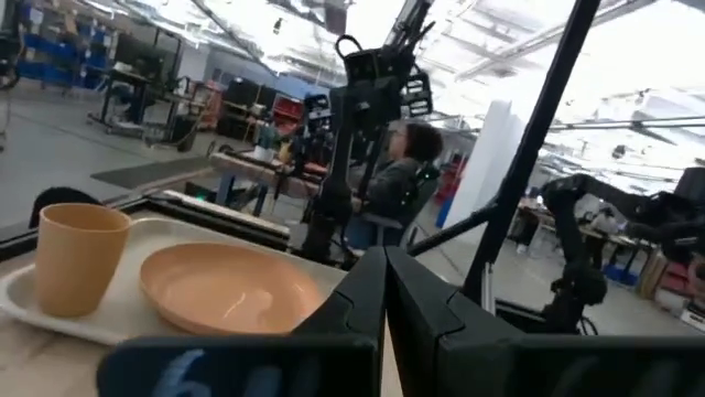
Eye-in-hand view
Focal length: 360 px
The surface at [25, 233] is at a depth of 46.2cm.
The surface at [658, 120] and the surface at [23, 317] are 631.2cm apart.
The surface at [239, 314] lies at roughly 47.3cm from the camera.
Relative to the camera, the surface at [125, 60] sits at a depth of 493.9cm.
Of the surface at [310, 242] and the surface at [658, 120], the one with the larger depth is the surface at [658, 120].
